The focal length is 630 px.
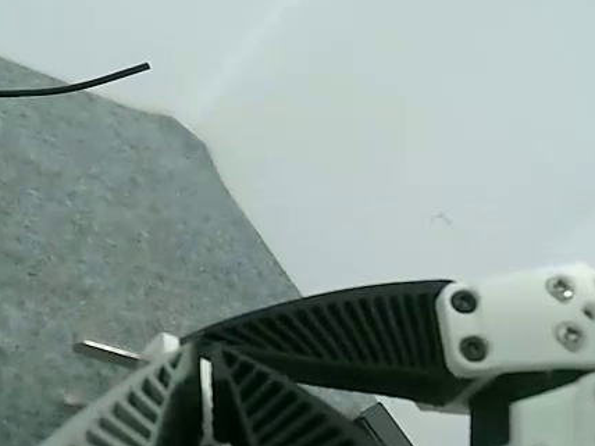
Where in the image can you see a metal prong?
(104,353)

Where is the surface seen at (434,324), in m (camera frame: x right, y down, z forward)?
(0.028, 0.021, 0.132)

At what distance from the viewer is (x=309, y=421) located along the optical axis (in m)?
0.094

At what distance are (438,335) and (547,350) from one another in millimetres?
20

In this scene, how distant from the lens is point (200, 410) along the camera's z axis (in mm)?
117

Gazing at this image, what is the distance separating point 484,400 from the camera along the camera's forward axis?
134mm

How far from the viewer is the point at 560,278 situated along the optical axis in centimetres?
13.2

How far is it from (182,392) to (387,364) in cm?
4.5

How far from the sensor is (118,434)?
0.091 m

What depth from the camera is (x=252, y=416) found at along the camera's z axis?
98 millimetres

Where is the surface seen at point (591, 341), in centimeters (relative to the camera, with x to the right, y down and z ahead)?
(5.7, 2.3, 12.6)

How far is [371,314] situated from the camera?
0.436 ft

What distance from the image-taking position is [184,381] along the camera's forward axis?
10.9 cm
